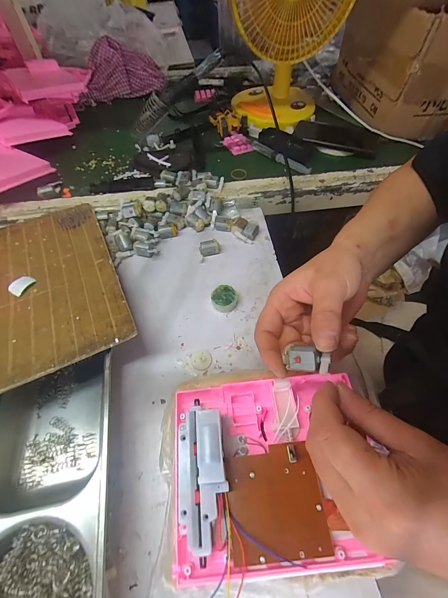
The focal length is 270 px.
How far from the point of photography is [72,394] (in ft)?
0.956

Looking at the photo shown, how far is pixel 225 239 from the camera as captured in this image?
0.424 m

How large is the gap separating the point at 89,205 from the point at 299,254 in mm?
828

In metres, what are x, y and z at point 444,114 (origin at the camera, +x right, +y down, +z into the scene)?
(0.430, -0.360, 0.529)

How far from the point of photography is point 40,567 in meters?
0.194

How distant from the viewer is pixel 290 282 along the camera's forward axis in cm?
24.3

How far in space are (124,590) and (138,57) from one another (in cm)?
100.8

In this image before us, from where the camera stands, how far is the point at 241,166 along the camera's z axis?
530 millimetres

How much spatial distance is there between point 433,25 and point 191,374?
632 mm

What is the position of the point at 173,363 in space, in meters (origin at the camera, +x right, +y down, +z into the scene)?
(-0.058, 0.074, 0.314)

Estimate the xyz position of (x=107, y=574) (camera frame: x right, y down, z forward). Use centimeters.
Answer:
(-9.3, 22.0, 21.6)

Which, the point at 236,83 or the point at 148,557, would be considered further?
the point at 236,83

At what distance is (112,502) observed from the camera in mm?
244

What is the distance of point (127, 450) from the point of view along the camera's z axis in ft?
0.876

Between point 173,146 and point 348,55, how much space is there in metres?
0.483

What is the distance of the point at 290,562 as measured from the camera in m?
0.190

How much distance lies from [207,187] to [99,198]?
186mm

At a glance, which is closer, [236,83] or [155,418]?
[155,418]

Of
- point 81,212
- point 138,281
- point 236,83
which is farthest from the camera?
point 236,83

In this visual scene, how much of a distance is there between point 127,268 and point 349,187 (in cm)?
39.7

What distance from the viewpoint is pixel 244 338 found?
330 mm

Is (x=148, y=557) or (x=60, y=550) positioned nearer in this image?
(x=60, y=550)

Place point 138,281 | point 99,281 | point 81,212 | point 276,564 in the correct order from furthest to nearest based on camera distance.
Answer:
point 81,212 > point 138,281 > point 99,281 > point 276,564
